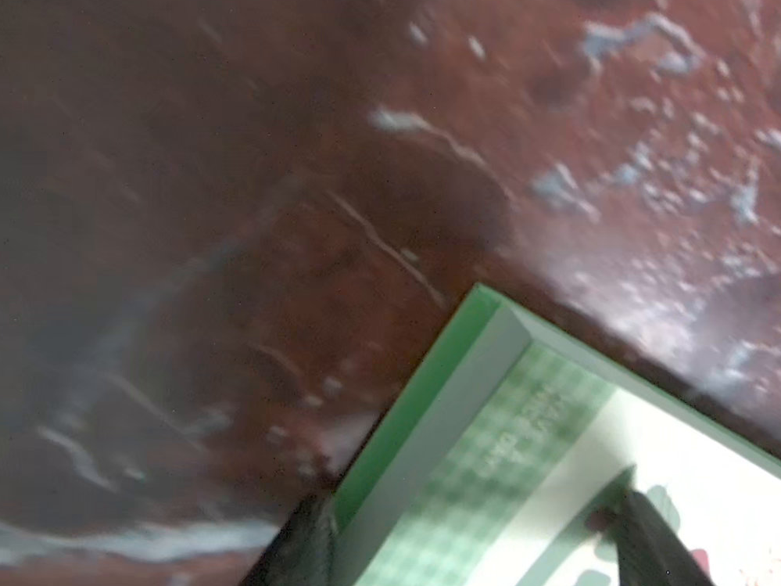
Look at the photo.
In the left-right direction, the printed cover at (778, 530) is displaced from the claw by 6.2 centimetres right.
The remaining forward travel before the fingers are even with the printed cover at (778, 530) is 0.5 centimetres.
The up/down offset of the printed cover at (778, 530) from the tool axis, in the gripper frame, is 1.2 centimetres down.
